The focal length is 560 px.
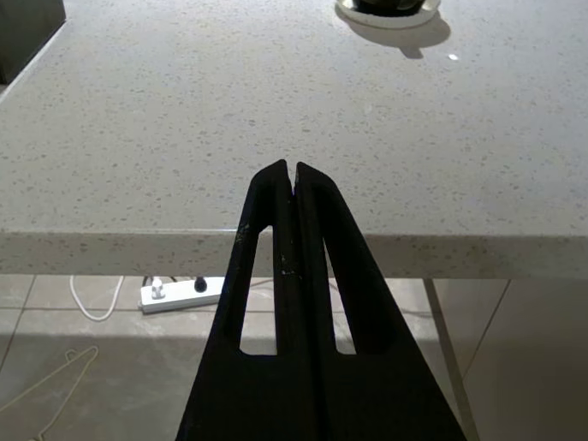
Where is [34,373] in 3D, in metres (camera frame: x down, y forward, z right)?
(0.339, 1.183, -0.575)

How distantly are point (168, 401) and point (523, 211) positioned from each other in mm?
976

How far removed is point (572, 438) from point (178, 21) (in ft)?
2.449

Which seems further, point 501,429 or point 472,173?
point 501,429

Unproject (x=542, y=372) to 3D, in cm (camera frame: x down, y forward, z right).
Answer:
(22.5, 85.7, 36.3)

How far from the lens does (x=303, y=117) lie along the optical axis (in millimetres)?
421

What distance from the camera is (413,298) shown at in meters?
1.415

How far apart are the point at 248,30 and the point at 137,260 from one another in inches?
11.22

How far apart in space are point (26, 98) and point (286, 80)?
20.9 cm

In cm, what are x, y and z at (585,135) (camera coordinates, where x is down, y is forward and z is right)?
(-6.2, 42.4, 21.1)

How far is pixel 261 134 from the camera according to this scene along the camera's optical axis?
0.402 meters

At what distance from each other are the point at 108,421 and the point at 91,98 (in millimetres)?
885

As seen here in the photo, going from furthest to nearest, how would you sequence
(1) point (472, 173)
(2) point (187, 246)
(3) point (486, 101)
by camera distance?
(3) point (486, 101), (1) point (472, 173), (2) point (187, 246)

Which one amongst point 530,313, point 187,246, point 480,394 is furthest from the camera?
point 480,394

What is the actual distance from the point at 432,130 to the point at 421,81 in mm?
72

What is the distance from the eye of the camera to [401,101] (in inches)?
17.50

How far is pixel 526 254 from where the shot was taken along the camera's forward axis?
1.157 ft

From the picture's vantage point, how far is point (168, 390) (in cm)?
117.4

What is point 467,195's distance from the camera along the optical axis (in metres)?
0.366

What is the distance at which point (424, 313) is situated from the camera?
1382mm

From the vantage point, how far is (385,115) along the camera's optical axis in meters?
0.429

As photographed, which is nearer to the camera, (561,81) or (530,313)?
(561,81)

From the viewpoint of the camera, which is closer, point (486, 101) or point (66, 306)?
point (486, 101)
